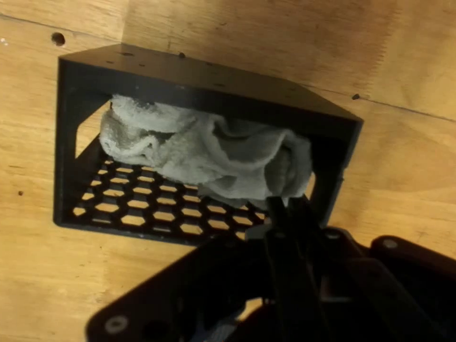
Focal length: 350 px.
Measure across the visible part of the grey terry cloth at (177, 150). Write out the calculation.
Physical span: about 13.1 cm
Edge pixels: (100, 134), (308, 177)
Apparent span = sqrt((308 - 100)^2 + (177 - 134)^2) = 212 px
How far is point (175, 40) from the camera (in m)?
0.26
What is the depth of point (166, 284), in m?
0.10
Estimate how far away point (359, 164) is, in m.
0.31
